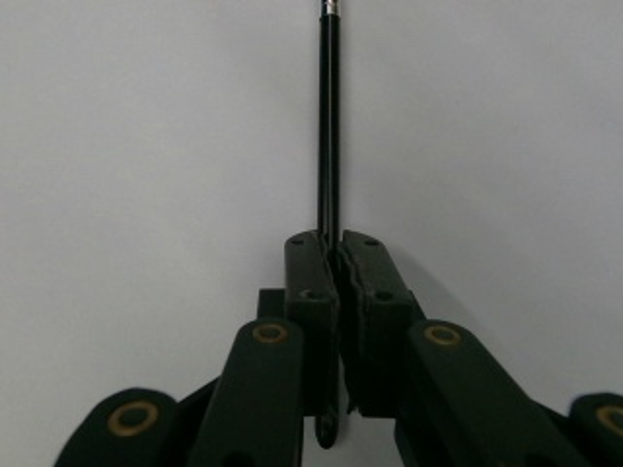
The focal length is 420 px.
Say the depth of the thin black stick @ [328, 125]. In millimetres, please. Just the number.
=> 114
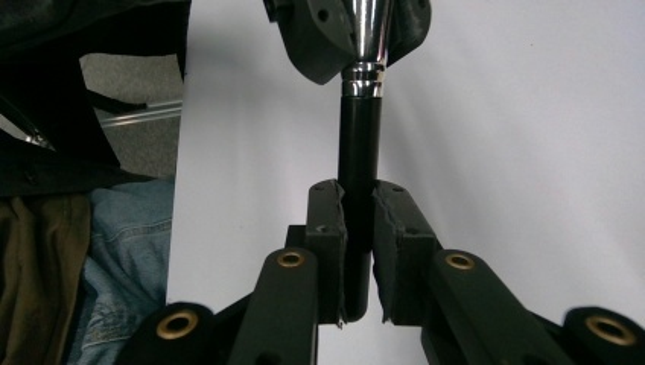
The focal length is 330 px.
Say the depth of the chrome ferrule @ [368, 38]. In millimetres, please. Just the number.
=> 82
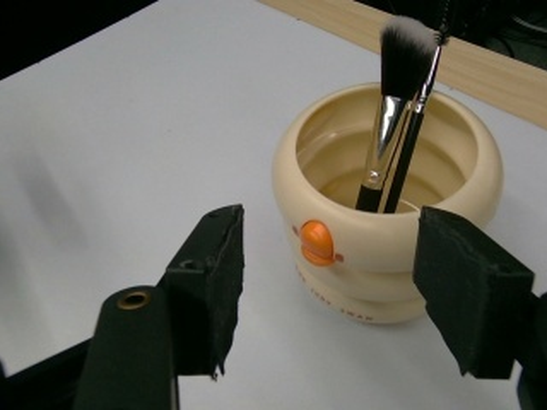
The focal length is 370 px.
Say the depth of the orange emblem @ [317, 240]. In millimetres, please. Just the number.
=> 147
